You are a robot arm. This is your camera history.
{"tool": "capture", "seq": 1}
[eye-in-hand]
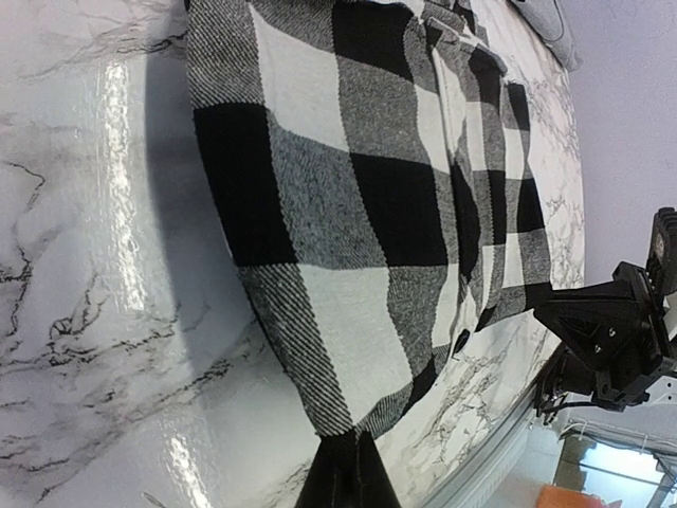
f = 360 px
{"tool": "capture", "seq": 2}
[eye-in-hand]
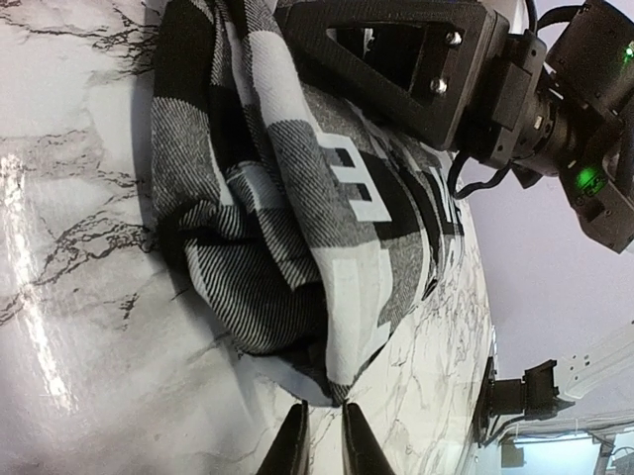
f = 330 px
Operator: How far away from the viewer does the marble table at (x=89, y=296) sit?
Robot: about 2.8 inches
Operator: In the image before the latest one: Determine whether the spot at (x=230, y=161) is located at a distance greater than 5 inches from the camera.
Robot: no
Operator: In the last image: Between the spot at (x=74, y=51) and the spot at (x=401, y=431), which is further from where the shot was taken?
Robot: the spot at (x=401, y=431)
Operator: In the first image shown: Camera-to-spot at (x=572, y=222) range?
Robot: about 18.9 inches
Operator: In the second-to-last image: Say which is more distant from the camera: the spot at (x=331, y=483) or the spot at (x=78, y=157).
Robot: the spot at (x=78, y=157)
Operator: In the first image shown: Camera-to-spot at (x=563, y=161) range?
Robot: about 17.2 inches
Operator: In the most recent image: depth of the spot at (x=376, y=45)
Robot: about 6.0 inches
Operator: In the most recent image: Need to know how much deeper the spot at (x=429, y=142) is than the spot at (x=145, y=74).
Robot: about 1.3 inches
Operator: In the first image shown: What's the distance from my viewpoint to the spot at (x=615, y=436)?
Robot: about 21.7 inches
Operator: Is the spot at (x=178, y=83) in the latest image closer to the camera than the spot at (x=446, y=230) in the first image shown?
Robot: yes
